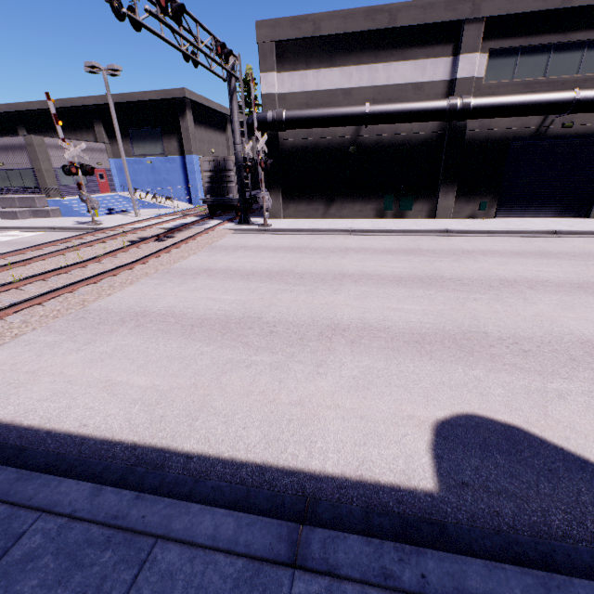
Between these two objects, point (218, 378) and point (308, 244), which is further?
point (308, 244)

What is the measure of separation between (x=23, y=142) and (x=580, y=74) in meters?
39.4

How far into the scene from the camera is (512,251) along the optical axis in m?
12.3

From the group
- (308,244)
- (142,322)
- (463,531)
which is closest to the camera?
(463,531)

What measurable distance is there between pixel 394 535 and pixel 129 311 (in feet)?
24.9

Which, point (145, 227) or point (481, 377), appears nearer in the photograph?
point (481, 377)

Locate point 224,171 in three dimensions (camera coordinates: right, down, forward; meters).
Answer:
(-4.97, -8.58, 20.27)

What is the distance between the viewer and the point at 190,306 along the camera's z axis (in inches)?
315

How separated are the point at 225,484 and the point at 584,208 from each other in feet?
78.9

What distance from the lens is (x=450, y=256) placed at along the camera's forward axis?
11859 millimetres

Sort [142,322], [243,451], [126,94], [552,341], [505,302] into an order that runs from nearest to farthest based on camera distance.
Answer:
[243,451], [552,341], [142,322], [505,302], [126,94]

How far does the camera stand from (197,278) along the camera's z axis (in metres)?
10.1

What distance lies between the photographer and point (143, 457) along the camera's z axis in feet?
12.3

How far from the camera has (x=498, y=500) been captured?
3150 mm

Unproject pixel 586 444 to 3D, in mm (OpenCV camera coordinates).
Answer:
(3660, 1862, 3760)

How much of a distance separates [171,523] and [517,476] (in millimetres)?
3738

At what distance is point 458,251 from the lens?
12.5m

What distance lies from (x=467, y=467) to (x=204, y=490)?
9.98 ft

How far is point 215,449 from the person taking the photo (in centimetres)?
383

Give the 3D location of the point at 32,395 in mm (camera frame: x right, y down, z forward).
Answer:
(-4349, 1622, 4875)

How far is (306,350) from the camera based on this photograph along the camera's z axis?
19.4 feet

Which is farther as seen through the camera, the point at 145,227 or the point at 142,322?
the point at 145,227

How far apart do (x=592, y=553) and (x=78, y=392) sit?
6700mm
